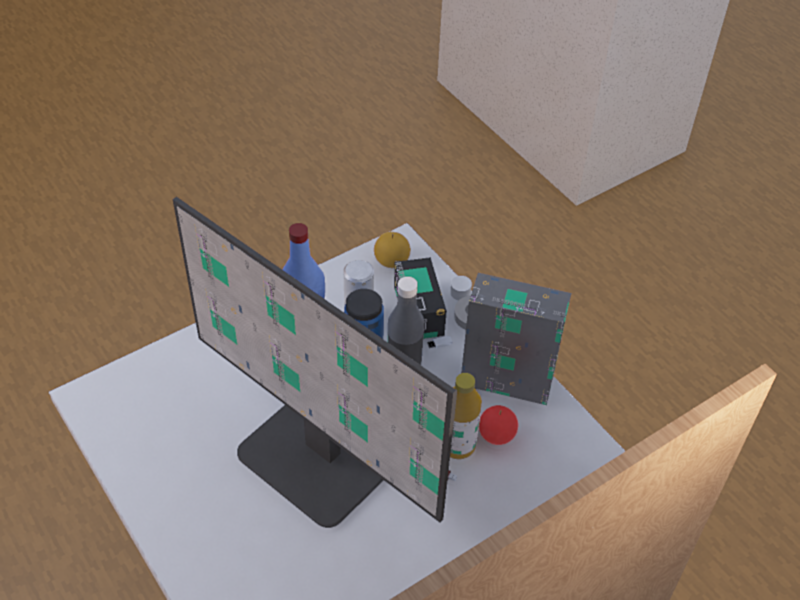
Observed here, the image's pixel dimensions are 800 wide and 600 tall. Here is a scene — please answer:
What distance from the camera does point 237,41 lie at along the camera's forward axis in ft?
13.114

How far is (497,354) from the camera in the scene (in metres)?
1.778

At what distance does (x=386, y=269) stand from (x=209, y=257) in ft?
1.728

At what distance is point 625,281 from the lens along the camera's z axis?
10.685 feet

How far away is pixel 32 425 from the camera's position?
9.416 ft

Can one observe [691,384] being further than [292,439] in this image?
Yes

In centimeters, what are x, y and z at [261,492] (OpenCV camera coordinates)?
(-22.0, 30.5, 172.0)

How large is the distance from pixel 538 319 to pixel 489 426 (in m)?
0.198

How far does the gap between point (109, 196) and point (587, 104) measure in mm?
1517

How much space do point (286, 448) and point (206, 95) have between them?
2.292 metres

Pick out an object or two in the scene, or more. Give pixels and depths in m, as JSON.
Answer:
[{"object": "cylinder", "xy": [460, 287], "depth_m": 1.980}, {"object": "box", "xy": [514, 337], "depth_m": 1.735}]

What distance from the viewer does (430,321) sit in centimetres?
189.8

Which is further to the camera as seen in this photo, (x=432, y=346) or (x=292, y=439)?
(x=432, y=346)

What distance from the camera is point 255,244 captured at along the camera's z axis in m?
3.322

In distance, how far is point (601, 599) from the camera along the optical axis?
1626mm

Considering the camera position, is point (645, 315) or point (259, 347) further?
point (645, 315)

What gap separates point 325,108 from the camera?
3.756 meters

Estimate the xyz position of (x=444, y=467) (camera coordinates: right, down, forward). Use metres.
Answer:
(0.060, 0.226, 1.465)
